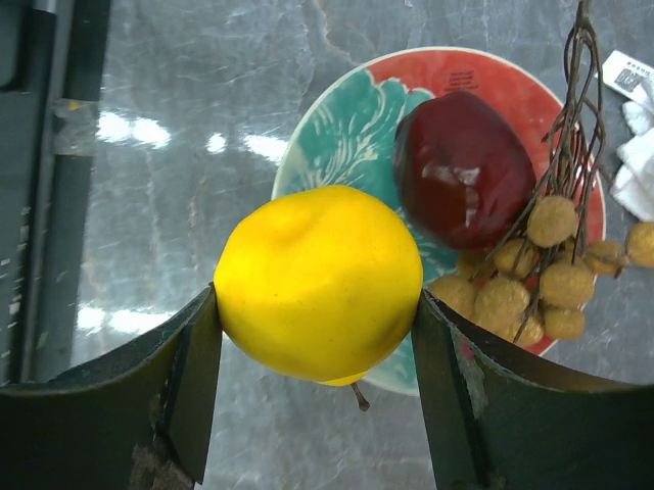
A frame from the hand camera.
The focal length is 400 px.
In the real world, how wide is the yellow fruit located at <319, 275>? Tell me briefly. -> Close to 6.8 centimeters.
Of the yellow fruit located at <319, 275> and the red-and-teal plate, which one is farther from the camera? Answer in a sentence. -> That would be the red-and-teal plate.
